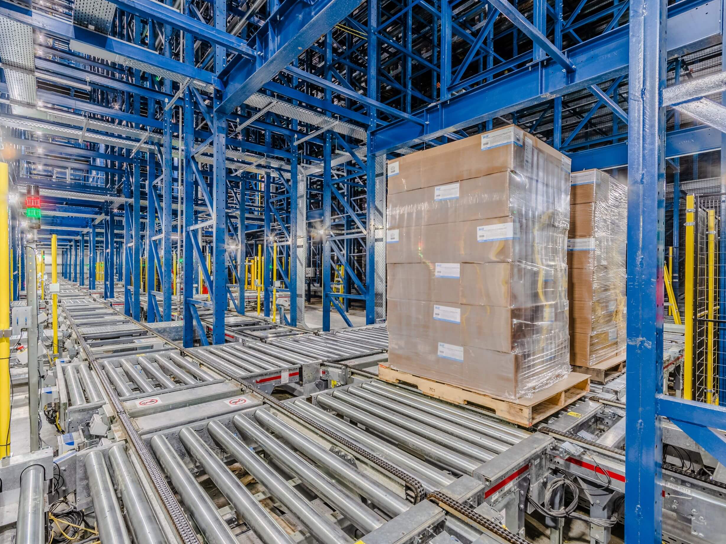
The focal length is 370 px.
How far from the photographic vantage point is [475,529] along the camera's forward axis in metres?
1.59

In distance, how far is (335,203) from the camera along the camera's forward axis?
14.4 metres

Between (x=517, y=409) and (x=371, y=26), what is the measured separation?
21.6 ft

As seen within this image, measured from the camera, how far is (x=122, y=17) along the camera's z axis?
30.0ft

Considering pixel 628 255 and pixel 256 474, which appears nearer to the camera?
pixel 628 255

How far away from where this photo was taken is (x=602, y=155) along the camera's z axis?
5.91 m

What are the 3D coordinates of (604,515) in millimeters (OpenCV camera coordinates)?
(1334, 1352, 2139)

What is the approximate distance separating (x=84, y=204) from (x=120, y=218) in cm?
141

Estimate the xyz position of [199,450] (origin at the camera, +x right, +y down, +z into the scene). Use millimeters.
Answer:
(-957, 1044, 2120)

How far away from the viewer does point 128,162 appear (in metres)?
8.79

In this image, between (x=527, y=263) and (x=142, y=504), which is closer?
(x=142, y=504)

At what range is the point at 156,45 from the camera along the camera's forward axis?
29.1ft

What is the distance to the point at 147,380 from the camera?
10.8ft

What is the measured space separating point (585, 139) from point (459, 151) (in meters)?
12.6

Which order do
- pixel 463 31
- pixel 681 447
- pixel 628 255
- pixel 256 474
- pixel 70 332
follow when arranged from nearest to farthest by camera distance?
1. pixel 628 255
2. pixel 256 474
3. pixel 681 447
4. pixel 70 332
5. pixel 463 31

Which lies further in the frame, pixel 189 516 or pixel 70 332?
pixel 70 332

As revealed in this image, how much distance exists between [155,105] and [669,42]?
8575 millimetres

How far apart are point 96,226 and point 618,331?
22.5 m

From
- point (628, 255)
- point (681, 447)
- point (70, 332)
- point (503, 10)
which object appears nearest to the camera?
point (628, 255)

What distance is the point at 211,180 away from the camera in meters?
10.8

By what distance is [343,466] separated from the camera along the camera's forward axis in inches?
77.1

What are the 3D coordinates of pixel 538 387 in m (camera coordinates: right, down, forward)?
(1.28, 0.85, 2.79)

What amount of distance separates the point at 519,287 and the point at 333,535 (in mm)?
1877
